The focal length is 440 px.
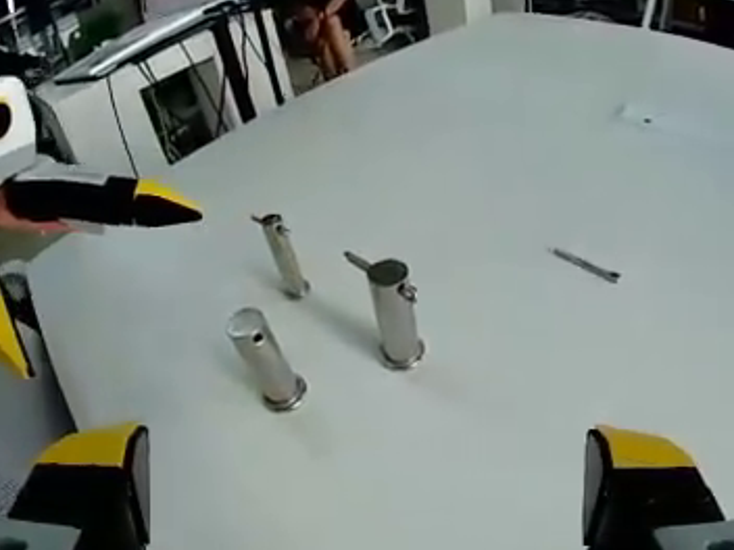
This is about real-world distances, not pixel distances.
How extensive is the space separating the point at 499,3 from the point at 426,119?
365.0 centimetres

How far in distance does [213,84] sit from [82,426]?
2149 mm

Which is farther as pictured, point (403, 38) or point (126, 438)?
point (403, 38)

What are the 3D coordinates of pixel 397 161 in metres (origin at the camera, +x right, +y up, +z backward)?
(0.030, 0.111, -0.423)

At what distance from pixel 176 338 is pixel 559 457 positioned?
253 mm

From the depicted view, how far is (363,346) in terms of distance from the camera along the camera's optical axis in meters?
0.261

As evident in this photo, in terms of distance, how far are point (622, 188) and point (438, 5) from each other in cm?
340.8

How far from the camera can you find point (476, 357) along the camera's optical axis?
241 mm

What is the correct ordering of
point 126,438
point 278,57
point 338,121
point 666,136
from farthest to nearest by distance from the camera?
point 278,57 > point 338,121 > point 666,136 > point 126,438

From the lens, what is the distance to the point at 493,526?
0.555ft

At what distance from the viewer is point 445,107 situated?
0.510 meters

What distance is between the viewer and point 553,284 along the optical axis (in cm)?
26.9

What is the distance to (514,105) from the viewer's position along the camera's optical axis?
0.489 meters

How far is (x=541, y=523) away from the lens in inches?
6.47

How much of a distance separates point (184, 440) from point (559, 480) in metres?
0.200

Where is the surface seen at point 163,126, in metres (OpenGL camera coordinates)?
(-1.133, 0.819, -2.180)

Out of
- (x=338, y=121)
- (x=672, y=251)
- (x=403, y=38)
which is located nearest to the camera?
(x=672, y=251)

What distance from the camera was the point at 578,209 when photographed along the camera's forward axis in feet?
1.053

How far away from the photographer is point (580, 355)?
22.6 centimetres

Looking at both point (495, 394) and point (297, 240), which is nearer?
point (495, 394)

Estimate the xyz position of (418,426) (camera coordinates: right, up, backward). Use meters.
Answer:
(0.026, -0.077, -0.216)

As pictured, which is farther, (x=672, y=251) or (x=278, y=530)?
(x=672, y=251)

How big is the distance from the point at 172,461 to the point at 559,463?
0.203m
